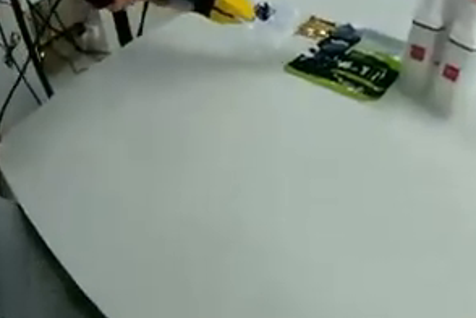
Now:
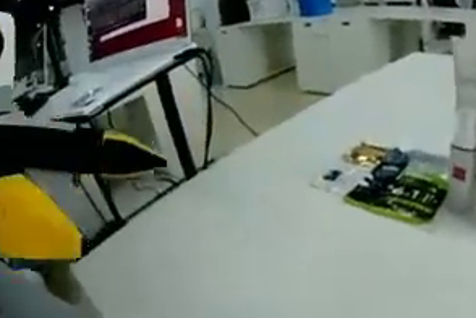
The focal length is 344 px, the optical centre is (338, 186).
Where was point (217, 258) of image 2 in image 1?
[141, 126]
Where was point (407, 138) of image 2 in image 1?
[360, 18]
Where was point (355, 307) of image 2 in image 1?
[288, 182]
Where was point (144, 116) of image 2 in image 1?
out of view
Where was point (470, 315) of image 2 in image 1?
[416, 204]
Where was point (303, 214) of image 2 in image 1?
[239, 81]
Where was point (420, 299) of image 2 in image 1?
[361, 179]
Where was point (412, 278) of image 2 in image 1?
[354, 156]
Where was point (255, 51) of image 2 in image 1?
out of view
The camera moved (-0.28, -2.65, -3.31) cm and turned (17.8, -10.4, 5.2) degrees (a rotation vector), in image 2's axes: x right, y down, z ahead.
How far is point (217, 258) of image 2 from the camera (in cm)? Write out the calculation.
Same point in image 1: (141, 126)
Lens distortion: too large to triangulate
Depth ≈ 35.0 cm
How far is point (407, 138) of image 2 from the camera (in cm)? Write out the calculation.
Same point in image 1: (360, 18)
Lens distortion: too large to triangulate
Depth ≈ 55.1 cm
